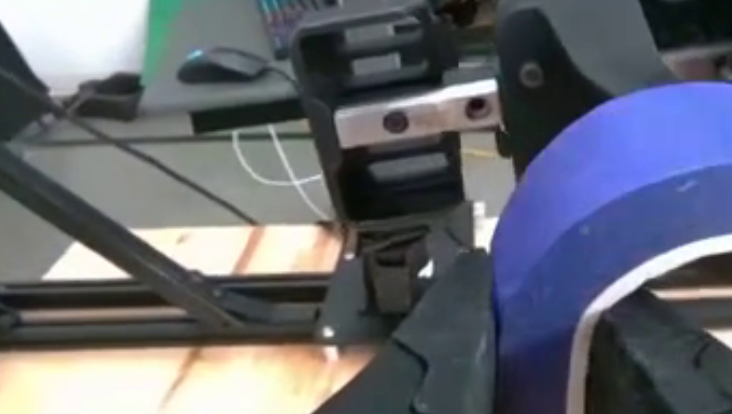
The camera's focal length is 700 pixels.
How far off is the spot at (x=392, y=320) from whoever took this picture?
58.0 cm
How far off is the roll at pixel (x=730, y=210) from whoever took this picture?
7.1 cm
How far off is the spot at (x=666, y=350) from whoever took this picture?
6.8 cm
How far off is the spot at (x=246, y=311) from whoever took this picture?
60.1 cm
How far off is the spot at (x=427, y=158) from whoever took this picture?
19.0 cm
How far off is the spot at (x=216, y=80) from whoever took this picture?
102.5 cm
